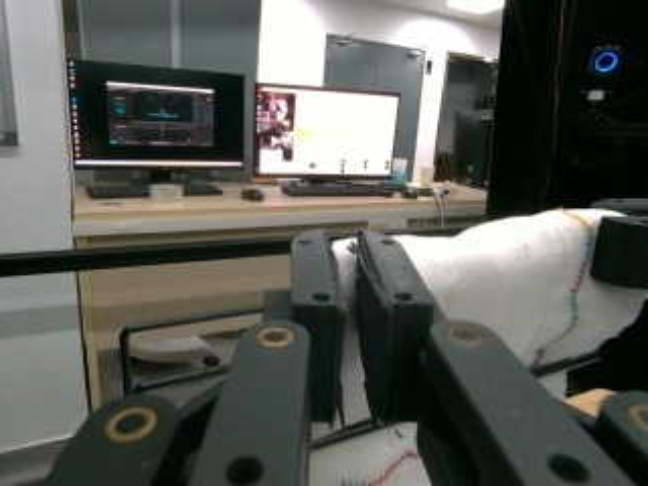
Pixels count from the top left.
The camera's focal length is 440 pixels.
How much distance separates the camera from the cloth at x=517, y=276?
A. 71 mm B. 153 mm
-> B
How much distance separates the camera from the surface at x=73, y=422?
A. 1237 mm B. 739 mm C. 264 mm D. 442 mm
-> A
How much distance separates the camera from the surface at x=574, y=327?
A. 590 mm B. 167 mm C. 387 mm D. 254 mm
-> B
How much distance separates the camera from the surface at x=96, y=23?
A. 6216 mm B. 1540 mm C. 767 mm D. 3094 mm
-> B
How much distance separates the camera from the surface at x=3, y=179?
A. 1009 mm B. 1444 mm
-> A
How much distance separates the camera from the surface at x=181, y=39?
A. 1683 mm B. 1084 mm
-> A
